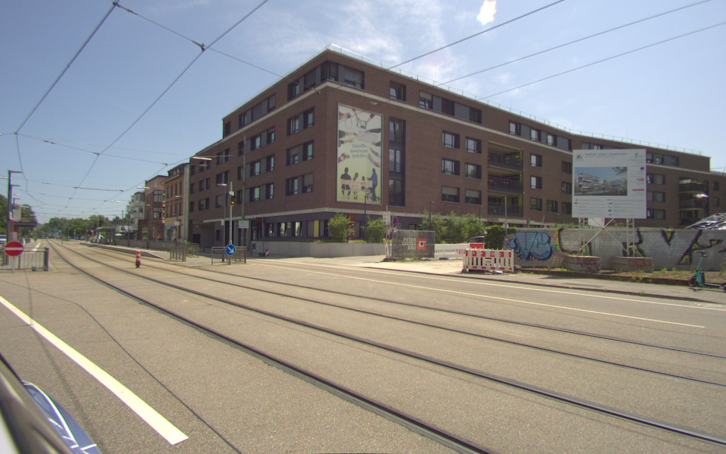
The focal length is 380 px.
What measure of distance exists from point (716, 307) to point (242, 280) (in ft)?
45.1

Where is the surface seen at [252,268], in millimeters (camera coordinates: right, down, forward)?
(-5171, 2072, 18662)

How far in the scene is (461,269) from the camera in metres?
19.9

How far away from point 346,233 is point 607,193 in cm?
1838

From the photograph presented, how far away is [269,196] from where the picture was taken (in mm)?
40622

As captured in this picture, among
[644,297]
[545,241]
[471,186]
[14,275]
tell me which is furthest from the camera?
[471,186]

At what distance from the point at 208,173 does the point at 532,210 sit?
45.7 metres

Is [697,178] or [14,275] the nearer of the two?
[14,275]

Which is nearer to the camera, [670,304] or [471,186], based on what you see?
[670,304]

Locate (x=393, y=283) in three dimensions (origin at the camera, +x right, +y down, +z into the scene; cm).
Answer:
(123, 193, 1294)

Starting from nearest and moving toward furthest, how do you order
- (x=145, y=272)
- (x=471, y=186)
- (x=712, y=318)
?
(x=712, y=318) < (x=145, y=272) < (x=471, y=186)

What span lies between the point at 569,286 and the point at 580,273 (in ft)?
9.29

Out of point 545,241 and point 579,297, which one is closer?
point 579,297

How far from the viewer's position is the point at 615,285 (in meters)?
13.6

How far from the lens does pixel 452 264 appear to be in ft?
74.2

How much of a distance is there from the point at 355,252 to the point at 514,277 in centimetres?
1667

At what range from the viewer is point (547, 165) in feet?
171

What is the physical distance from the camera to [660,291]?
1193cm

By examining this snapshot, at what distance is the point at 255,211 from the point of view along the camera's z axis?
1667 inches

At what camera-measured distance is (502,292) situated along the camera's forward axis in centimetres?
1111

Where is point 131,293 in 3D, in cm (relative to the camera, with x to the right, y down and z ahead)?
(-608, 176, 1018)

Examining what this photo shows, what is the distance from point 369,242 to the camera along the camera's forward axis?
3203 cm

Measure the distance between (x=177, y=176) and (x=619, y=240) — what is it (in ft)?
222
